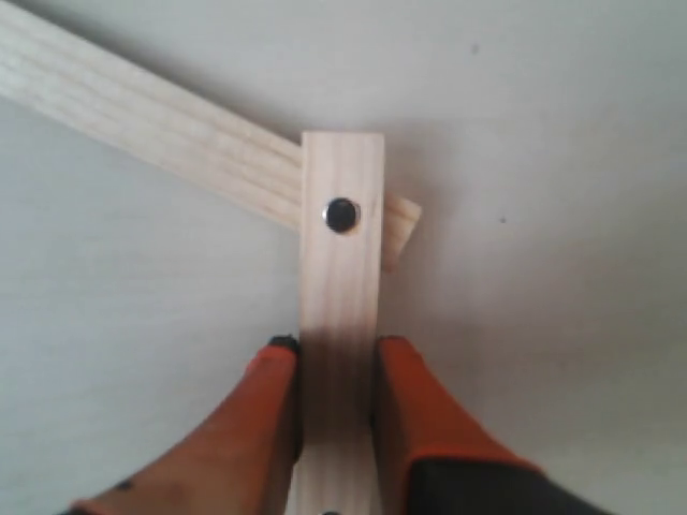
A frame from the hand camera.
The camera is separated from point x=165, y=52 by 12.1 cm.
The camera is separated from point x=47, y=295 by 12.0 cm.
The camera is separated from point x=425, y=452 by 7.2 cm.
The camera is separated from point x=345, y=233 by 10.8 cm.
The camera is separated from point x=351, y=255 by 10.9 cm.
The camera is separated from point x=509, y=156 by 14.2 cm.
